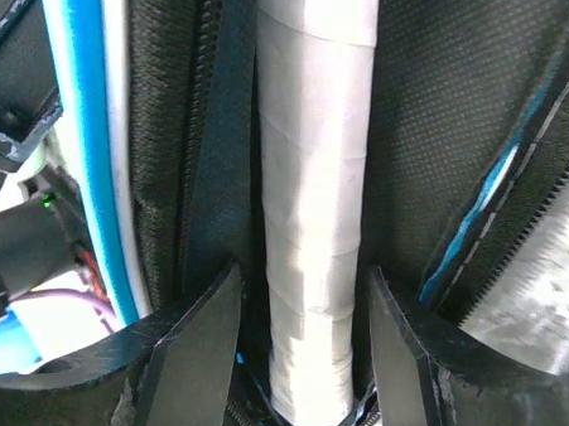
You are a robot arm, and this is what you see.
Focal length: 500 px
In terms of depth, which comes first from the camera: the surface at (91, 308) or the surface at (279, 178)? Use a full sentence. Answer: For the surface at (91, 308) versus the surface at (279, 178), closer to the camera is the surface at (279, 178).
How much distance separates the camera from the surface at (228, 282)? Use a full sentence. Answer: The surface at (228, 282) appears at a camera distance of 13.3 cm.
From this vantage point, how far off is the surface at (131, 173)? Use a full sentence. Answer: Looking through the camera, the surface at (131, 173) is about 10.3 cm away.
The surface at (549, 295) to the surface at (228, 282), how far? Use a full sentence. Answer: The Euclidean distance from the surface at (549, 295) to the surface at (228, 282) measures 7.9 cm.
Kindly provide the distance between the surface at (279, 178) and the surface at (170, 32). Use a full sentence. Answer: The segment joining the surface at (279, 178) and the surface at (170, 32) has a length of 4.5 cm.
need distance the surface at (91, 308) to the surface at (131, 173)
Use a full sentence. Answer: Measured in 3D, the distance from the surface at (91, 308) to the surface at (131, 173) is 44.5 cm.
